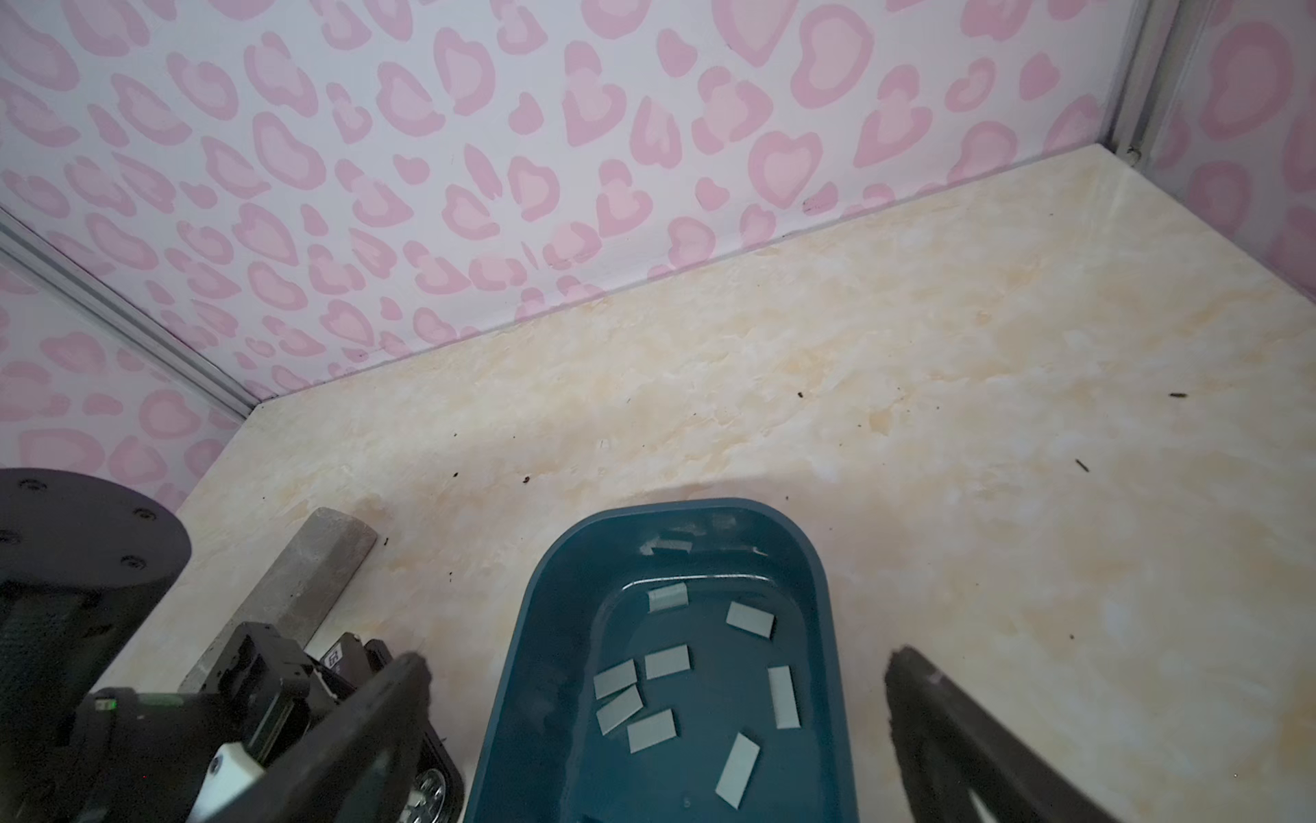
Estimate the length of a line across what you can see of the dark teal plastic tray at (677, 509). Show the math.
True span ≈ 16.2 cm
Edges: (505, 660), (838, 660)
Span in pixels = 838 - 505 = 333 px
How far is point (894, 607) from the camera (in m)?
0.249
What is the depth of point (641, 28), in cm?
40.3
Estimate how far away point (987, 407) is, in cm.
30.0
